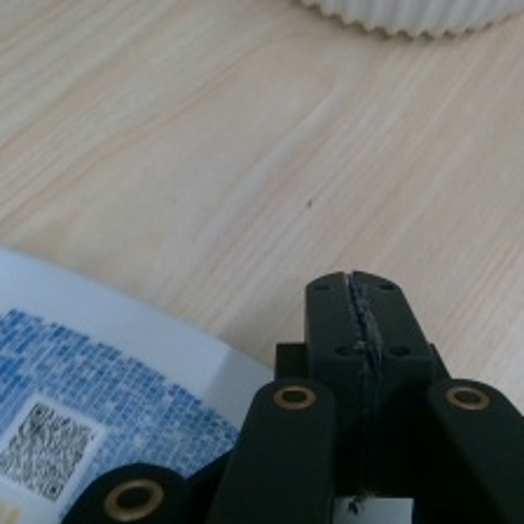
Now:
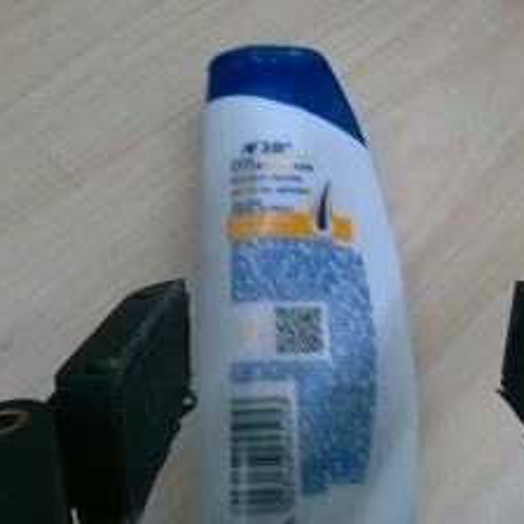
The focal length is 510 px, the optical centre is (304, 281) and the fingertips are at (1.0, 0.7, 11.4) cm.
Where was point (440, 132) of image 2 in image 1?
[123, 228]
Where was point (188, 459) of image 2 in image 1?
out of view
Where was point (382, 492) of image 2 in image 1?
out of view
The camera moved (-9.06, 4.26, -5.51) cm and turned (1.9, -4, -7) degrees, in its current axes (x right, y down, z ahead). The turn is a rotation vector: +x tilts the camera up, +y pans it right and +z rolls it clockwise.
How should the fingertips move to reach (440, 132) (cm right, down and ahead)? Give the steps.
Match in image 1: (123, 228)
Lens distortion: small
Without the rotation = (123, 228) rotated by (-1.9, 4, 7) degrees = (169, 227)
Shift in x = 169 - 440 = -271 px
Pixels from centre = 169 - 304 = -135 px
Depth = (focal length * move right - pixels from centre * move ahead) / shift = (510 * (-9.06) - (-135) * (-5.51)) / (-271) = (-4620.6 - 743.85) / (-271) = -5364.45 / (-271) = 19.8 cm
Right of the camera = (x - centre x) * depth / focal length = (440 - 304) * 19.8 / 510 = 5.3 cm
Down from the camera = (y - centre y) * depth / focal length = (132 - 281) * 19.8 / 510 = -5.8 cm
From the fingertips = (right, down, depth) - fingertips = (5.3, -5.8, 19.8) - (1.0, 0.7, 11.4) = (4.3, -6.5, 8.4) cm
Between the fingers? no
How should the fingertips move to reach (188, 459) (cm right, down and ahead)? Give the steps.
Match in image 1: out of view, so can't triangulate
Depth: about 15.3 cm
Right of the camera = (x - centre x) * depth / focal length = (188 - 304) * 15.3 / 510 = -3.5 cm
Down from the camera = (y - centre y) * depth / focal length = (459 - 281) * 15.3 / 510 = 5.3 cm
From the fingertips = (right, down, depth) - fingertips = (-3.5, 5.3, 15.3) - (1.0, 0.7, 11.4) = (-4.5, 4.6, 3.9) cm
Between the fingers? no
